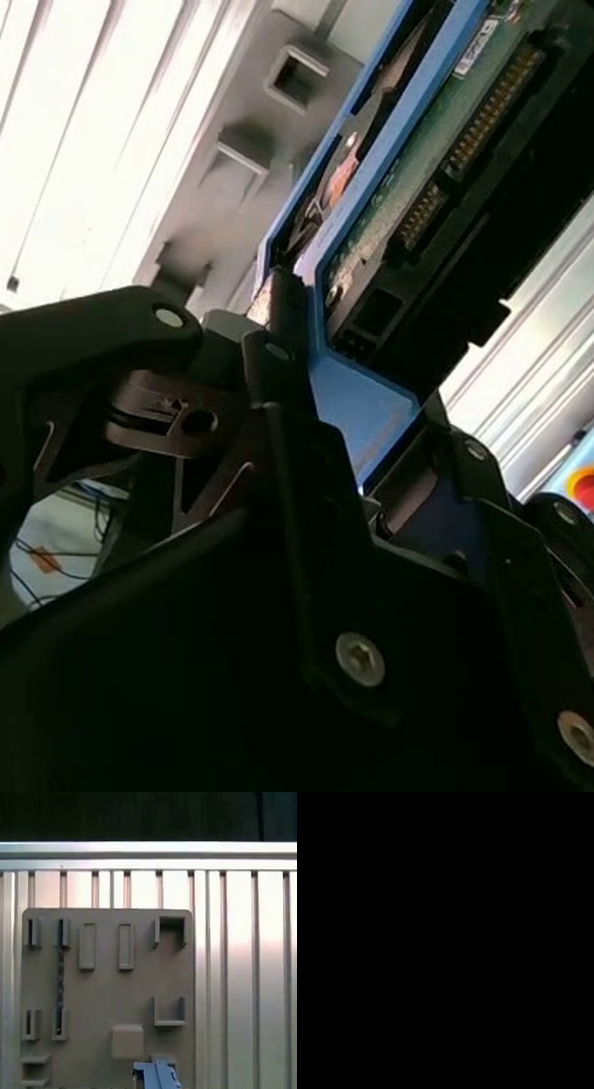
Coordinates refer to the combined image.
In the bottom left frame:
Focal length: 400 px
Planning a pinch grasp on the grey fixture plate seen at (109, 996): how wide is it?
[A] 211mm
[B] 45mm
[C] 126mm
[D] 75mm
[A]
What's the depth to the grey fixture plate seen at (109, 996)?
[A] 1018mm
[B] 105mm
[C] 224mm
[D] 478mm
[D]
